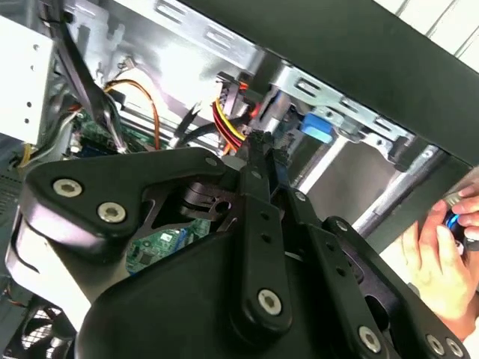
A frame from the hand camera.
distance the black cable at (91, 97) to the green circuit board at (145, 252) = 275 millimeters
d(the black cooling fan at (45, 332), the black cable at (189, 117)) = 299 millimeters
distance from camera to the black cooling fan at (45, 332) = 335 millimeters
